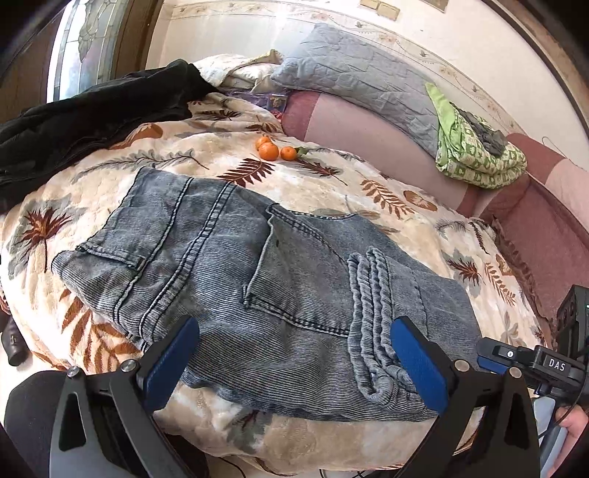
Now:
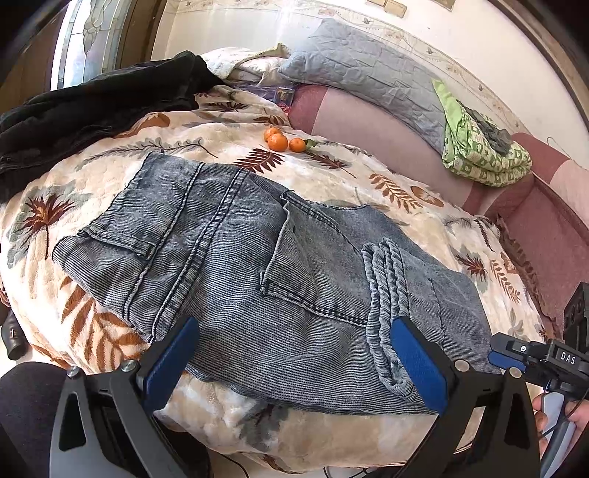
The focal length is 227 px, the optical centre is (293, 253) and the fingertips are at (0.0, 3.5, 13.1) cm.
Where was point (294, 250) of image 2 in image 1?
[277, 265]
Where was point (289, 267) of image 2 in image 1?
[271, 281]
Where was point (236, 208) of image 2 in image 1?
[221, 223]
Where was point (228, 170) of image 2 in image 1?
[215, 184]
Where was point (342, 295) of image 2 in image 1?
[323, 307]
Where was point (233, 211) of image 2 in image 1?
[219, 226]
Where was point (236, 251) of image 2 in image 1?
[221, 266]
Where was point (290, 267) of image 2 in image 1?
[272, 281]
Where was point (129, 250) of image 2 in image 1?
[121, 261]
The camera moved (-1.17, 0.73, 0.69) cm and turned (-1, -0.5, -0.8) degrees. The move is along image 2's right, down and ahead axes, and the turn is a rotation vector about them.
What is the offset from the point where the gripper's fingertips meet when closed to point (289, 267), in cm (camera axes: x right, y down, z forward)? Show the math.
Same point in image 1: (271, 281)
Lens distortion: small
Without the rotation = (271, 281) rotated by (1, 0.5, 0.8) degrees = (273, 277)
Parallax in x = 273 − 289 = -16 px
Pixels from centre = 273 − 293 = -20 px
Depth = (focal length × move right − pixels from centre × move ahead) / parallax = (227 × (-1.17) − (-20) × 0.69) / (-16) = (-265.59 − (-13.8)) / (-16) = -251.79 / (-16) = 15.7 cm
Right of the camera = (x − centre x) × depth / focal length = (289 − 293) × 15.7 / 227 = -0.3 cm
Down from the camera = (y − centre y) × depth / focal length = (267 − 253) × 15.7 / 227 = 1.0 cm
From the fingertips = (right, down, depth) − fingertips = (-0.3, 1.0, 15.7) − (0.0, 3.5, 13.1) = (-0.3, -2.5, 2.6) cm
If I closed now, would that point be between the fingertips? no
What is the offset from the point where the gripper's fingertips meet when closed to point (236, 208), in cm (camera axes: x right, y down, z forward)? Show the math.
Same point in image 1: (221, 223)
Lens distortion: small
Without the rotation = (221, 223) rotated by (1, 0.5, 0.8) degrees = (223, 218)
Parallax in x = 223 − 236 = -13 px
Pixels from centre = 223 − 293 = -70 px
Depth = (focal length × move right − pixels from centre × move ahead) / parallax = (227 × (-1.17) − (-70) × 0.69) / (-13) = (-265.59 − (-48.3)) / (-13) = -217.29 / (-13) = 16.7 cm
Right of the camera ≈ -4.4 cm
Down from the camera ≈ -3.4 cm
From the fingertips = (right, down, depth) − fingertips = (-4.4, -3.4, 16.7) − (0.0, 3.5, 13.1) = (-4.4, -6.9, 3.6) cm
If I closed now, would that point be between the fingertips? no
